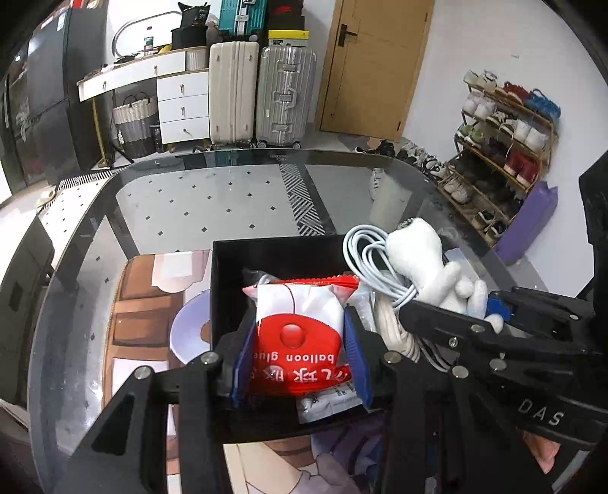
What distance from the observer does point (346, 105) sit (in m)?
1.76

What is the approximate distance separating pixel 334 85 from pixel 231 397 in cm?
214.3

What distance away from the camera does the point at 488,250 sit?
0.32m

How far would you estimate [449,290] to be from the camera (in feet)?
0.37

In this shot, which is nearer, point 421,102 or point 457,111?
point 457,111

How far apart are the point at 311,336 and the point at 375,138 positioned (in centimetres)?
235.0

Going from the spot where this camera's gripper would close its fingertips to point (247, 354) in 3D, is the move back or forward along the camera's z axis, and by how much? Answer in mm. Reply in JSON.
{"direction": "back", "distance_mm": 45}

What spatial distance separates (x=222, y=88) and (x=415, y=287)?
58.94 inches

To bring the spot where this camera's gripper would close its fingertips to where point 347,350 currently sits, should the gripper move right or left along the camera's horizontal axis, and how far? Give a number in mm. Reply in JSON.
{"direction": "right", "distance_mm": 21}

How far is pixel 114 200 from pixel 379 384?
47.1cm

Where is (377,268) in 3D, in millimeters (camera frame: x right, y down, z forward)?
(49, 11, 147)

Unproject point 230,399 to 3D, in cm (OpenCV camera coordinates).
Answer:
(-2.3, 4.7, 6.2)

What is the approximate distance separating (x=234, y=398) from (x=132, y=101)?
202.1 cm

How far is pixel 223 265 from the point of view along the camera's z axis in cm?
14.9

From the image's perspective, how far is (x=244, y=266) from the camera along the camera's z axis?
16.0 centimetres

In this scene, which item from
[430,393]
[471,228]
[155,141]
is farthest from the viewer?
[155,141]

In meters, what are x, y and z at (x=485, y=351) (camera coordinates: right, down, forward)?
(0.072, 0.039, 0.065)

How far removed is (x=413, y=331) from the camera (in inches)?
4.35

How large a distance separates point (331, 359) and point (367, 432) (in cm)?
9.6

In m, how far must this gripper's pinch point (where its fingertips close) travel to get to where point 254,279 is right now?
0.05

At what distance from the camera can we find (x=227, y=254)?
14.9cm

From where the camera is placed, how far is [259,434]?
73 mm

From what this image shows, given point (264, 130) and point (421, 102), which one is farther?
point (421, 102)

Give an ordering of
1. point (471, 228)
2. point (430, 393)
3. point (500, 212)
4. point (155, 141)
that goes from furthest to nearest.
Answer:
1. point (155, 141)
2. point (500, 212)
3. point (471, 228)
4. point (430, 393)

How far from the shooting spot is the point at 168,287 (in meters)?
0.20

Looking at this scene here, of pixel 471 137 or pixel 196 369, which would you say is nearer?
pixel 196 369

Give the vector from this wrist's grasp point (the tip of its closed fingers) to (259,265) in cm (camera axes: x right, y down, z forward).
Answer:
(-3.0, -2.5, 3.3)
